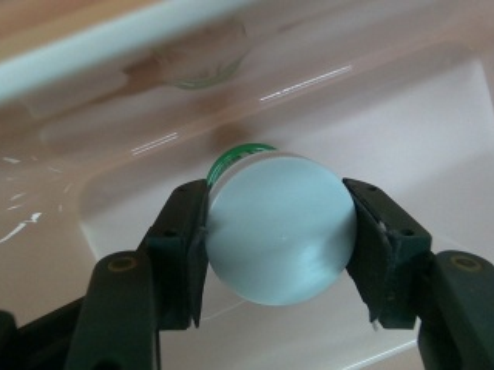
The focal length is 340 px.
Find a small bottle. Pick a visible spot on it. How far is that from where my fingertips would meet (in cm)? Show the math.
Where the fingertips would meet: at (271, 207), depth: about 11.4 cm
Small bottle: at (281, 213), depth: about 8.7 cm
Ahead = object depth - fingertip depth = 8.7 - 11.4 = -2.7 cm
Right of the fingertips: about 0.1 cm
Down from the fingertips: about 0.0 cm
Distance = sqrt(ahead^2 + right^2 + down^2) = sqrt((-2.7)^2 + 0.1^2 + 0.0^2) = 2.7 cm
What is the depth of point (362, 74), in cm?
15.2
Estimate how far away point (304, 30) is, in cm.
14.6
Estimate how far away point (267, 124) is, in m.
0.153
